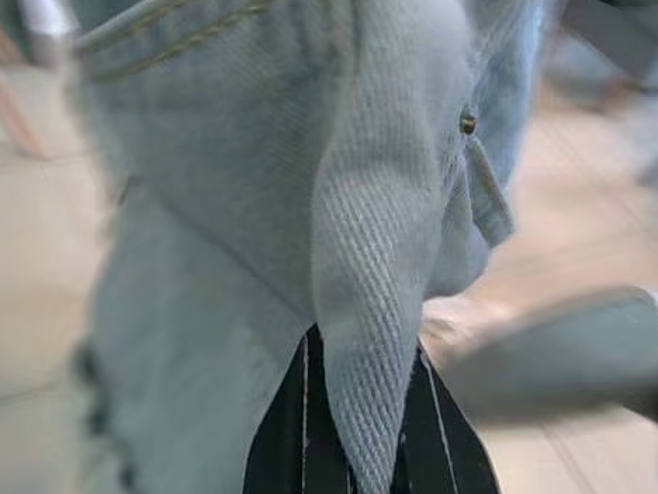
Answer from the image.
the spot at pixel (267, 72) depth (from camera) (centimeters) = 9.6
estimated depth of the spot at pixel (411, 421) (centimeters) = 7.2
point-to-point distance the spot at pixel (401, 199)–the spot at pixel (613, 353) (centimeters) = 33.1
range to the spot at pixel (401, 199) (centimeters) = 7.3
